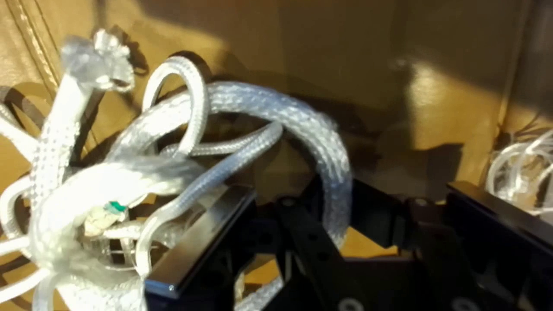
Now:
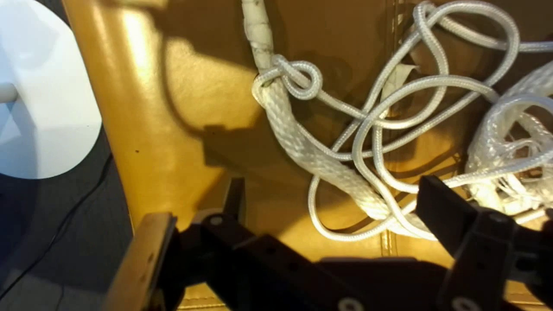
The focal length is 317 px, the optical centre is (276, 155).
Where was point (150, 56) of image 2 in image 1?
out of view
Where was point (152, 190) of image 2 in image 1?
out of view
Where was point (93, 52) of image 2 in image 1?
out of view
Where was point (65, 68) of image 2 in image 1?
out of view
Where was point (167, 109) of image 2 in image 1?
out of view
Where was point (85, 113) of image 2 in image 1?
out of view
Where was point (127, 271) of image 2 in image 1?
on the gripper
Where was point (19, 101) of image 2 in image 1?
out of view
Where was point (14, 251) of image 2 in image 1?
out of view
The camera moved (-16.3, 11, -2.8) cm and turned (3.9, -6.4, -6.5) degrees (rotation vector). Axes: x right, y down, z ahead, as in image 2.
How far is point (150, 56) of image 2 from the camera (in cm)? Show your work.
Same point in image 1: out of view, so can't triangulate
Estimated depth ≈ 22.1 cm
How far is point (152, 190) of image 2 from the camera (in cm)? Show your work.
Same point in image 1: out of view, so can't triangulate
Estimated depth ≈ 25.4 cm
